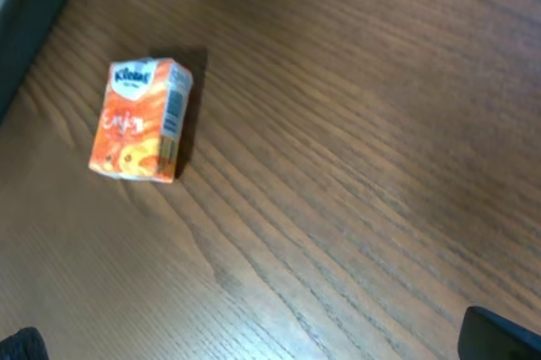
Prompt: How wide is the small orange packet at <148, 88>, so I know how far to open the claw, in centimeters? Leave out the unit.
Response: 5.3

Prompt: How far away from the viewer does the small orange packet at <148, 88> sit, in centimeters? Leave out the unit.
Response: 24.9

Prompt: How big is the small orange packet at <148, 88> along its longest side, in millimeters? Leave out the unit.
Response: 77

